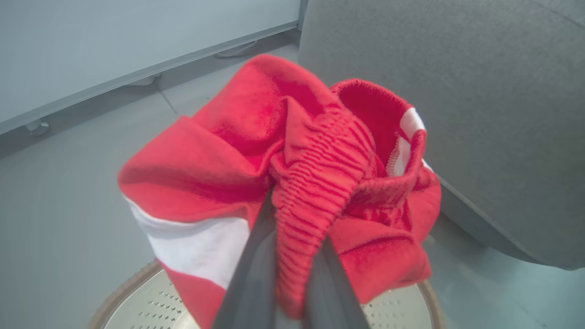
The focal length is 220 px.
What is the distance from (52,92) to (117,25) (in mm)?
175

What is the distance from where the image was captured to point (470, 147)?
0.270m

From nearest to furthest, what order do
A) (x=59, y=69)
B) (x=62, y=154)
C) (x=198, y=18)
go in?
(x=59, y=69)
(x=62, y=154)
(x=198, y=18)

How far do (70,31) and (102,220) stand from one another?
32.4cm

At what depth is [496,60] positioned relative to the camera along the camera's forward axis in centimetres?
21.7

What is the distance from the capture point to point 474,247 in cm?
43.9

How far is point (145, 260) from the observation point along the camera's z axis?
34.7 cm

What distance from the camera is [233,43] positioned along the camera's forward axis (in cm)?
59.1

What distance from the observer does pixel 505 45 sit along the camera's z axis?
0.210 meters

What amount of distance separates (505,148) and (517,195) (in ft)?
0.207

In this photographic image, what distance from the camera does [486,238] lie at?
31.5cm

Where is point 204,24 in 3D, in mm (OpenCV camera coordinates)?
(-205, -343, 500)

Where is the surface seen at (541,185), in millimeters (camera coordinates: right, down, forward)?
(275, 13, 232)

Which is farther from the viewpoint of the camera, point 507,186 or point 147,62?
point 147,62

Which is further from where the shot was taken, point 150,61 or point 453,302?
point 150,61

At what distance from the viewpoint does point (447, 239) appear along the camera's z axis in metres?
0.440

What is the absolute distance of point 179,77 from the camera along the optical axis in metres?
0.581

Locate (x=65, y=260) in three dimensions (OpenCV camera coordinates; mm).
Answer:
(-360, 137, 330)

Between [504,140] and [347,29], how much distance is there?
9.54 inches

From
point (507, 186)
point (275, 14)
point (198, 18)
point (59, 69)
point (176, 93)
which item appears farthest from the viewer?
point (275, 14)

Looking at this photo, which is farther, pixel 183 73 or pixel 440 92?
pixel 183 73

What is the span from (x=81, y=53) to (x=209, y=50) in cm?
26.2

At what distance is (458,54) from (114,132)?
610 mm
